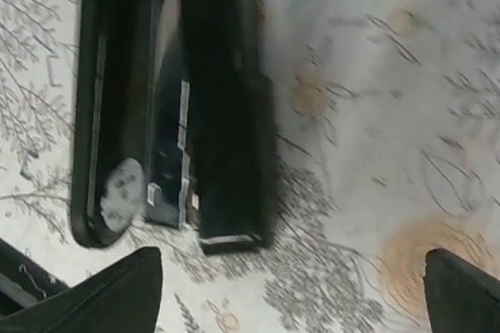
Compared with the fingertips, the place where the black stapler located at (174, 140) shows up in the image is higher.
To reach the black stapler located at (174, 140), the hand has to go left.
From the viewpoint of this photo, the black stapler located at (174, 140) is 0.187 metres away.
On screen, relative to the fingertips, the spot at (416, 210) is higher.
